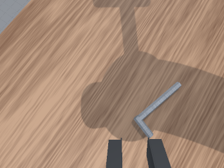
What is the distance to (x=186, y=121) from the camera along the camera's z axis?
16.7 centimetres

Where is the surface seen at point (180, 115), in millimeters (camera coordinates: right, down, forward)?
(82, 38, 167)

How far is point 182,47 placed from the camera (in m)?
0.178

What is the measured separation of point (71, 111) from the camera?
15.6cm

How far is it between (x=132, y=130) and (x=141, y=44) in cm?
10.0

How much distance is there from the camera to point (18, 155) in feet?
0.481

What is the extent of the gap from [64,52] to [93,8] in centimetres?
6.3

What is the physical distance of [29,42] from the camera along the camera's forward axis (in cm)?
16.0

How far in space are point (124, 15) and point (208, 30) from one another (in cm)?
11.3

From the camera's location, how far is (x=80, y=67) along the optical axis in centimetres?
16.2

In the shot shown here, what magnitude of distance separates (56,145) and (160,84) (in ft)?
0.427

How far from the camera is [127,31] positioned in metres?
0.173

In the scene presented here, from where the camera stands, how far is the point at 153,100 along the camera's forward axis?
6.54 inches

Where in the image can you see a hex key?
(152, 107)

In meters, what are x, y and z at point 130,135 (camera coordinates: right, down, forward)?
(0.022, 0.057, 0.159)
